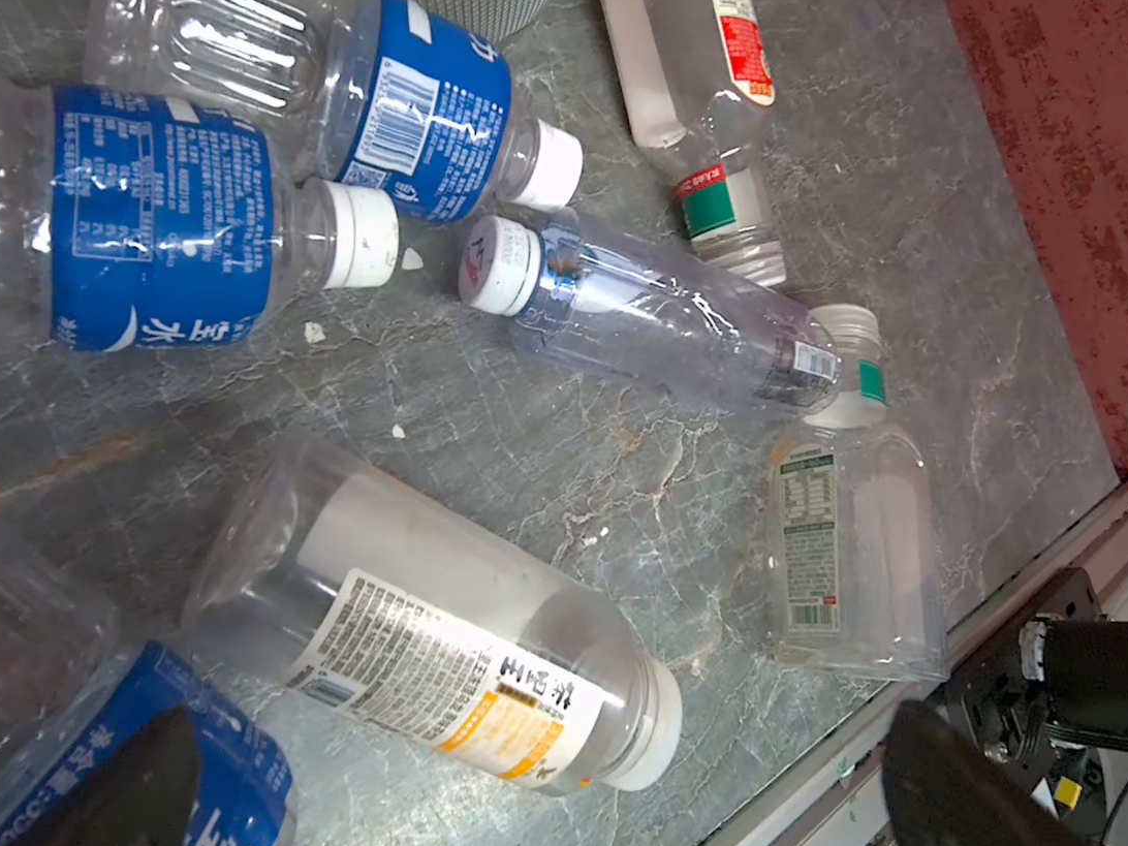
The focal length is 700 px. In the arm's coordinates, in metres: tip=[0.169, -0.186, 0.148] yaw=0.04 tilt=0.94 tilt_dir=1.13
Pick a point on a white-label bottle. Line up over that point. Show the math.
White-label bottle: at (357, 595)
Spot straight below the gripper: (318, 688)
Error right in the picture: about 0.004 m
Error up in the picture: about 0.021 m
Picture right, in the arm's axes = (cos(yaw), sin(yaw)) = (cos(0.04), sin(0.04)) = (0.999, 0.040)
Picture up, in the arm's axes = (-sin(yaw), cos(yaw)) = (-0.040, 0.999)
Move = error right * picture right + error up * picture up = 0.004 * (0.999, 0.040) + 0.021 * (-0.040, 0.999) = (0.003, 0.021) m
New position = tip + move = (0.169, -0.186) + (0.003, 0.021) = (0.172, -0.165) m
Distance to move = sqrt(0.003^2 + 0.021^2) = 0.021 m
Lined up to begin with (within 0.02 m)? 0.021 >= 0.02, so no
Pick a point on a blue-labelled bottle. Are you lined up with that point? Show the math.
Blue-labelled bottle: at (233, 23)
Spot straight below the gripper: (318, 688)
Error right in the picture: about -0.044 m
Error up in the picture: about 0.158 m
Picture right, in the arm's axes = (cos(yaw), sin(yaw)) = (cos(0.04), sin(0.04)) = (0.999, 0.040)
Picture up, in the arm's axes = (-sin(yaw), cos(yaw)) = (-0.040, 0.999)
Move = error right * picture right + error up * picture up = -0.044 * (0.999, 0.040) + 0.158 * (-0.040, 0.999) = (-0.050, 0.156) m
New position = tip + move = (0.169, -0.186) + (-0.050, 0.156) = (0.119, -0.030) m
Distance to move = sqrt((-0.050)^2 + 0.156^2) = 0.164 m
Lined up (within 0.02 m)? 0.164 >= 0.02, so no
